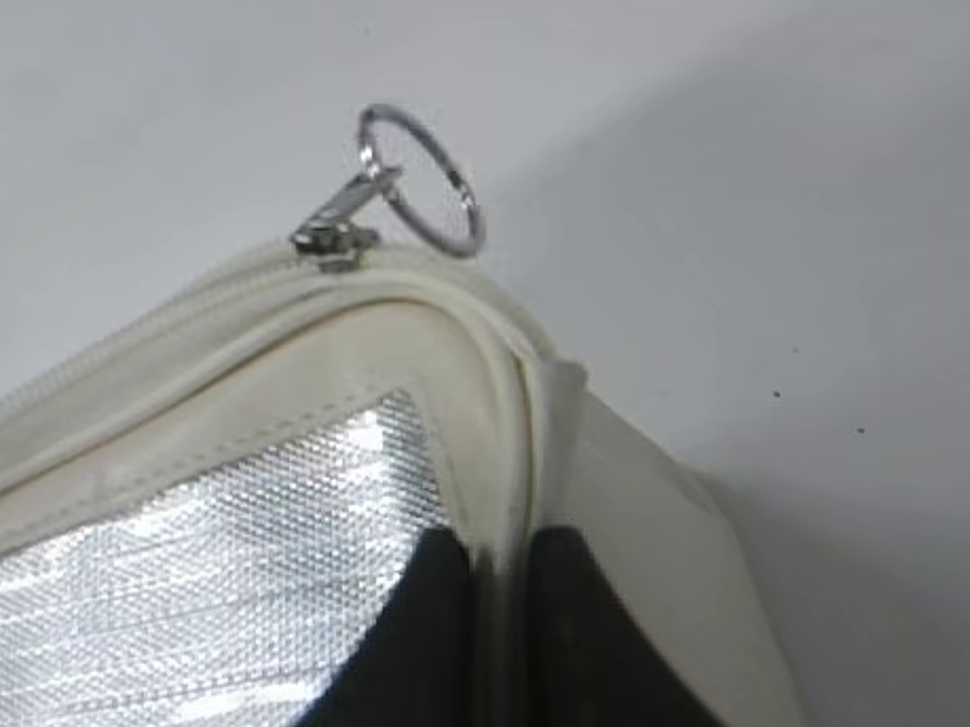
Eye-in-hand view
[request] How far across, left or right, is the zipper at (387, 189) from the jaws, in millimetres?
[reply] 30 mm left
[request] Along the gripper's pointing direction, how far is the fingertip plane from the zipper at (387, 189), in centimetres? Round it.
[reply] 20 cm
